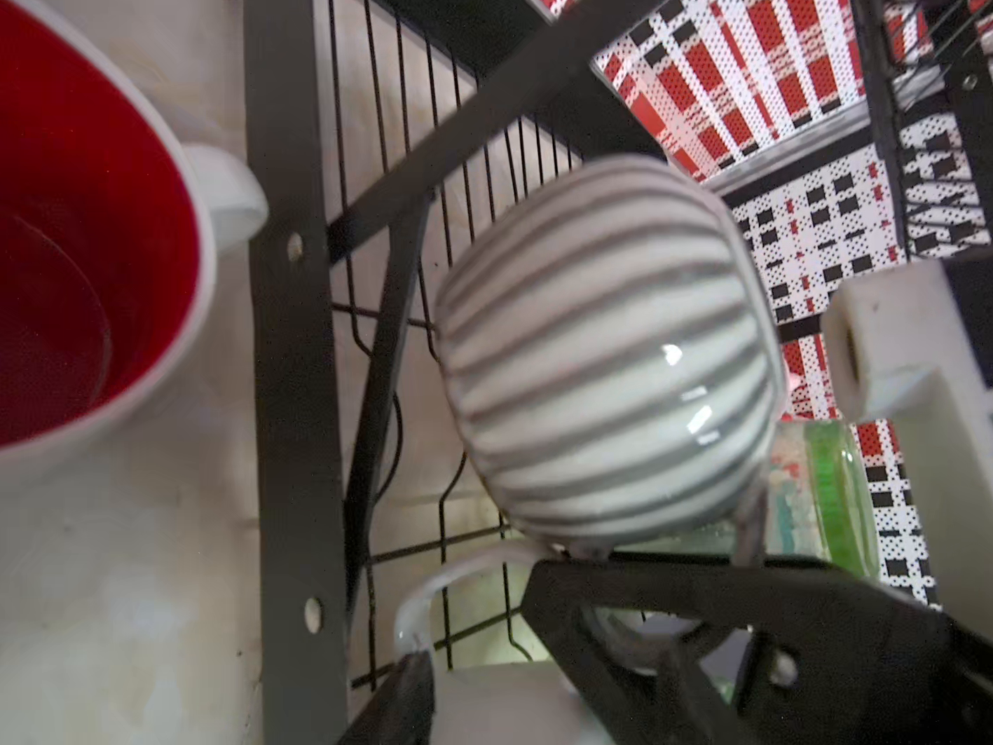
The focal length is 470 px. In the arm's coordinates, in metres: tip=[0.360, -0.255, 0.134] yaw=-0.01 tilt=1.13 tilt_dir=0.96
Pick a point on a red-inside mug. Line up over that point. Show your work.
Red-inside mug: pixel (47, 221)
Spot straight below the gripper: (282, 647)
Gap right in the picture ≈ -0.090 m
Gap up in the picture ≈ 0.101 m
Picture right, in the arm's axes = (cos(yaw), sin(yaw)) = (cos(-0.01), sin(-0.01)) = (1.000, -0.010)
Picture up, in the arm's axes = (-sin(yaw), cos(yaw)) = (0.010, 1.000)
Move = gap right × picture right + gap up × picture up = -0.090 × (1.000, -0.010) + 0.101 × (0.010, 1.000) = (-0.089, 0.102) m
New position = tip + move = (0.360, -0.255) + (-0.089, 0.102) = (0.271, -0.153) m
Distance to move = √((-0.089)² + 0.102²) = 0.135 m
Already lined up (within 0.02 m)? 0.135 ≥ 0.02, so no
